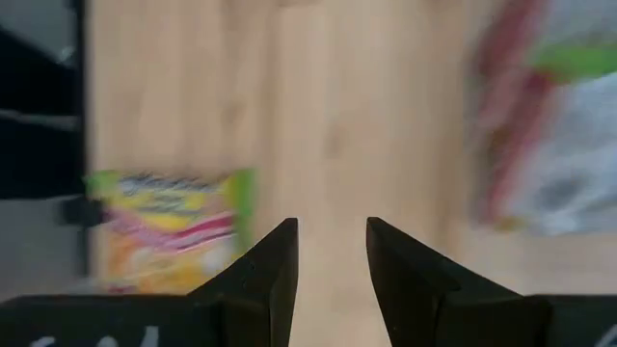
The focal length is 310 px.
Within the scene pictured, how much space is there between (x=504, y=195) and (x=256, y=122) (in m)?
0.20

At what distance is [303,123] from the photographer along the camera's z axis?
258 mm

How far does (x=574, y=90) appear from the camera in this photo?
20.7cm

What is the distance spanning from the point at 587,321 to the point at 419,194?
210 mm

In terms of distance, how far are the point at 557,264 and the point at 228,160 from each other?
26.3cm

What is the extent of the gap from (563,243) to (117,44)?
41.1 centimetres

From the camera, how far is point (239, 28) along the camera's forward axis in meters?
0.27

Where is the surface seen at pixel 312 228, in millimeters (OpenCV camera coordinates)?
(5, 44, 259)

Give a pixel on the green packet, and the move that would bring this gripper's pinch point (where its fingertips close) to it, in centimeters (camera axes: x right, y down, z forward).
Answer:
(169,231), offset (-12.0, 2.6, 13.9)

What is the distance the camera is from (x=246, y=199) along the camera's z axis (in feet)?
0.88

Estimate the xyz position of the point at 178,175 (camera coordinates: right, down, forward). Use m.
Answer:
(-0.117, 0.000, 0.287)

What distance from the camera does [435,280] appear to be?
64 mm

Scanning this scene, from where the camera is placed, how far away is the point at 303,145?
259 millimetres

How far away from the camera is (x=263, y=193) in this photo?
268 millimetres

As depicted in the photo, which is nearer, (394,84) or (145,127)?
(394,84)

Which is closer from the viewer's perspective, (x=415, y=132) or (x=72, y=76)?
(x=415, y=132)

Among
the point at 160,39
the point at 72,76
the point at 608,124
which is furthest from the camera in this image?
the point at 72,76

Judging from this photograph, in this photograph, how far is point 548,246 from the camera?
21.7 cm
